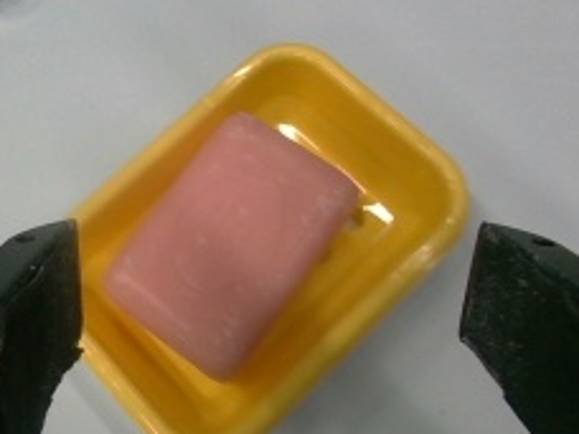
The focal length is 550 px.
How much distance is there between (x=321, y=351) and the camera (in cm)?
16.6

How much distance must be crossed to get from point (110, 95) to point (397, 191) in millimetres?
125

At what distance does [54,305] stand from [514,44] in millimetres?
225

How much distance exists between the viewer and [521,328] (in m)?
0.089

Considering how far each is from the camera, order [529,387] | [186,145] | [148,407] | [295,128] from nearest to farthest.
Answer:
[529,387] → [148,407] → [186,145] → [295,128]

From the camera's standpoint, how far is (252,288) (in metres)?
0.165

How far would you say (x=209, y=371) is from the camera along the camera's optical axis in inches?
6.35

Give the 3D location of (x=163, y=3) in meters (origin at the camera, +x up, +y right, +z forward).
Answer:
(0.096, -0.057, 0.244)

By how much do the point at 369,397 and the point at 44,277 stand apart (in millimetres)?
145

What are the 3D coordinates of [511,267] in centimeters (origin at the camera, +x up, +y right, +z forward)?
(-0.8, 3.4, 9.2)

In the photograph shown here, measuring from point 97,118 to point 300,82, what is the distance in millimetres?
87

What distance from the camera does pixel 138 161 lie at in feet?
0.594

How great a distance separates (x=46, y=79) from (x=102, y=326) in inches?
4.69

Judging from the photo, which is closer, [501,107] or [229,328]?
[229,328]

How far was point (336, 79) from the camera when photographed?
0.195 metres

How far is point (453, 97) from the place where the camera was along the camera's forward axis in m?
0.237

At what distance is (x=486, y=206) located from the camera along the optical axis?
0.730 feet

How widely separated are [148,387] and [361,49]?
0.163 metres

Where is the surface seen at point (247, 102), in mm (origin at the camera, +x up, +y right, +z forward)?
(41, -16, 201)

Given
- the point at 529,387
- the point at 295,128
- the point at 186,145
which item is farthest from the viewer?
the point at 295,128

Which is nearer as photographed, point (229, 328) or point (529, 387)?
point (529, 387)

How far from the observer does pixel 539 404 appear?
0.085 m

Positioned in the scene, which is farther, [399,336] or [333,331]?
[399,336]
